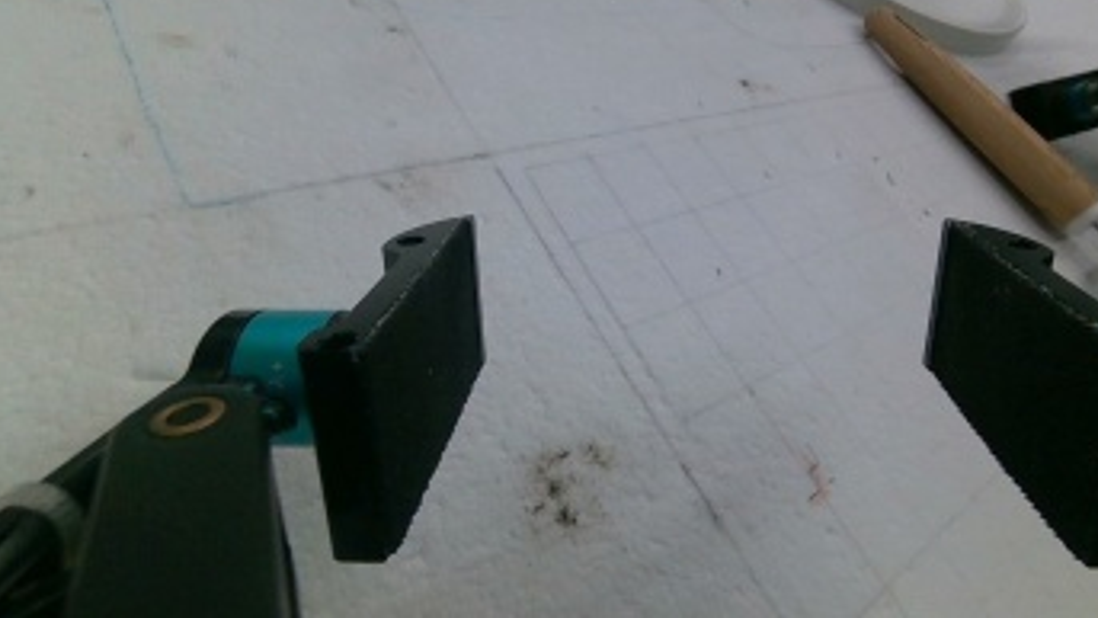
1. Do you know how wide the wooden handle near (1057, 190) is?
0.7 inches
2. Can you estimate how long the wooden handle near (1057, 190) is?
4.8 inches
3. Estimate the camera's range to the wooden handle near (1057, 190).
9.9 inches
